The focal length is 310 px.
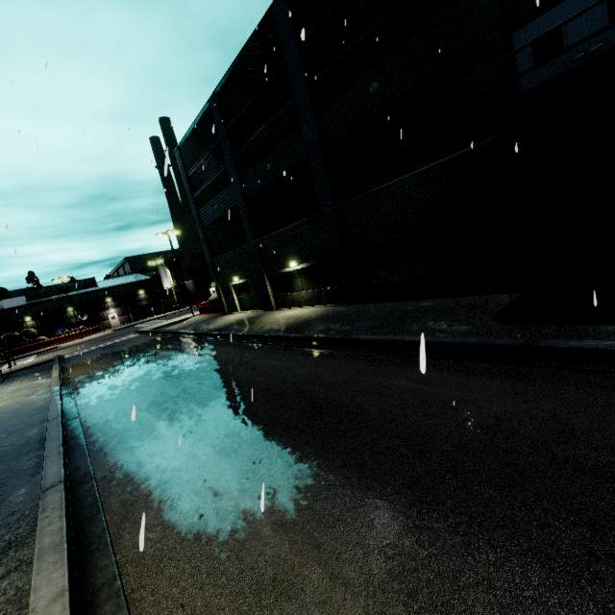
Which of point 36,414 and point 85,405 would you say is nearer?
point 85,405

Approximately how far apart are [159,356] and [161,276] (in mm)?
53335

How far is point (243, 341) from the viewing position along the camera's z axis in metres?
14.5

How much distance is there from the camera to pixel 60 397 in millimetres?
11828

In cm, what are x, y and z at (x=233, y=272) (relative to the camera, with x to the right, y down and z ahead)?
(-627, -295, 2588)

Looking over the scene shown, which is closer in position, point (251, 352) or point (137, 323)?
point (251, 352)

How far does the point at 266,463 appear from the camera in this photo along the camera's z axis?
16.0ft

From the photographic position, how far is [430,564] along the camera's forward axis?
2.78m

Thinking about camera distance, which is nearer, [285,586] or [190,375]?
[285,586]

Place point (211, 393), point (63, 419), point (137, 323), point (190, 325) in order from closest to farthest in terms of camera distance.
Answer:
point (211, 393)
point (63, 419)
point (190, 325)
point (137, 323)

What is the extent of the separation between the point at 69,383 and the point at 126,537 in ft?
47.4

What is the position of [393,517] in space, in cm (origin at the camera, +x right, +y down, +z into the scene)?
(94, 229, 335)

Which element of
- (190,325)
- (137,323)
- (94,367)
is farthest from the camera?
(137,323)

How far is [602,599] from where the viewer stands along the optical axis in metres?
2.25

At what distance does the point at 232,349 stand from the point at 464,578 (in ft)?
39.8

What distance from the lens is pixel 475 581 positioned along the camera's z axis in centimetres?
256

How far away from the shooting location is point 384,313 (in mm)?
12508

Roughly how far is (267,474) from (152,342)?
2165 cm

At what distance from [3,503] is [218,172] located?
72.4 ft

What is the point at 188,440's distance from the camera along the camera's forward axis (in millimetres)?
6293

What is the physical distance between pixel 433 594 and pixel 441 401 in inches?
125

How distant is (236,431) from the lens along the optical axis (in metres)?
6.14

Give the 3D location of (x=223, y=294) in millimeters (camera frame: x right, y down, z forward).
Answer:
(-7780, -1200, 28453)
